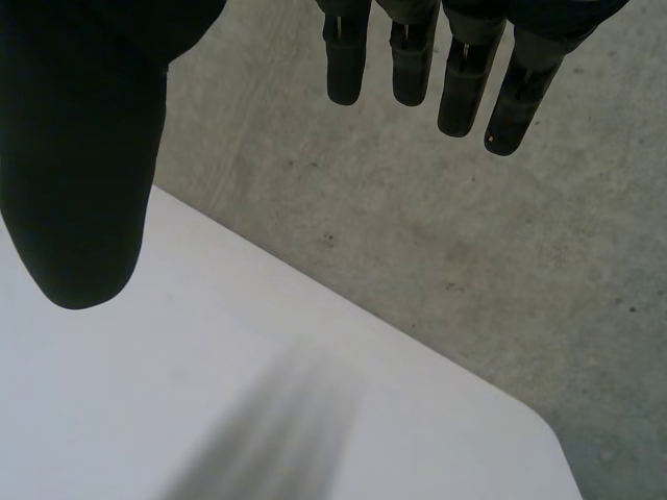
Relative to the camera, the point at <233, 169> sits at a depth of 68.1 centimetres.
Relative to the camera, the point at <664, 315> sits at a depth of 56.5 centimetres.
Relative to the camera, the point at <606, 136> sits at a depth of 53.5 centimetres.
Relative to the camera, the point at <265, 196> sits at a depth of 67.8 centimetres.
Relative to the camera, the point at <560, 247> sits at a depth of 58.0 centimetres.
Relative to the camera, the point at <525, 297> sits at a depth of 60.8 centimetres.
